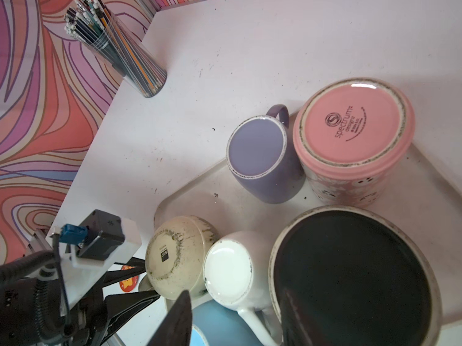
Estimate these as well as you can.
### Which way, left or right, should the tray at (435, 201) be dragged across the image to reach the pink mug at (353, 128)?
left

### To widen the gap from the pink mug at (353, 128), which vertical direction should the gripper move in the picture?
down

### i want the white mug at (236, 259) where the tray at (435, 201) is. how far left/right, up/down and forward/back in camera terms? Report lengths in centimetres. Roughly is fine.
right by 21 cm, up by 5 cm, forward by 3 cm

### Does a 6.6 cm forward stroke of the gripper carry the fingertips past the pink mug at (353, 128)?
no

